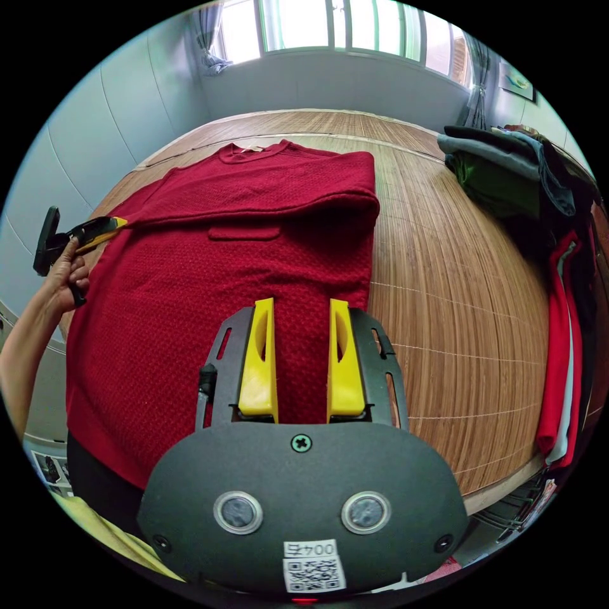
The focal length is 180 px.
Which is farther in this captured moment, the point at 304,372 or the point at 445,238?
the point at 445,238

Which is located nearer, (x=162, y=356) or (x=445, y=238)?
(x=162, y=356)

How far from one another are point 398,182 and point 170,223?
438mm

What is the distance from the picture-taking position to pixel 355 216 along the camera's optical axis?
0.200m

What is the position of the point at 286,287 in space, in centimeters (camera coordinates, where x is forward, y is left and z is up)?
(18.4, 2.2, 2.3)

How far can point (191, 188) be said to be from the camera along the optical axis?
27.8cm

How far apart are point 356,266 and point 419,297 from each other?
0.272ft

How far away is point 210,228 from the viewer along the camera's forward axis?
0.222 metres

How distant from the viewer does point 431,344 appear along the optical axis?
0.159 metres

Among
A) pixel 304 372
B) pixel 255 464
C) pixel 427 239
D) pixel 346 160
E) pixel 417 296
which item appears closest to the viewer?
pixel 255 464

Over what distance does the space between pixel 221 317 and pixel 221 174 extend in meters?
0.344

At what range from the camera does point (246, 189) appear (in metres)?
0.256

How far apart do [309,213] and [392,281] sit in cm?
13.0

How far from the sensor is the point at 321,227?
0.693ft

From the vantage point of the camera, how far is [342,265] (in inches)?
7.52

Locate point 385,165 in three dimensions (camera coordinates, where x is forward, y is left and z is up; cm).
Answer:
(30.4, -17.9, 32.9)

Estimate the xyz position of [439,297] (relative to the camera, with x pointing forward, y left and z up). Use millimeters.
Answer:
(180, -161, 14)

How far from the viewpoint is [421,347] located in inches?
6.24

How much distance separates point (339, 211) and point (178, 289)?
224 mm

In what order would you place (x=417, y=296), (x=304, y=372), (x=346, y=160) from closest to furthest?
(x=304, y=372) < (x=417, y=296) < (x=346, y=160)

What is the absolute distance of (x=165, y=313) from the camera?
174 millimetres

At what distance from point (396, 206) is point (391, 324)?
0.212m

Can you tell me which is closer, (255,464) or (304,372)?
(255,464)
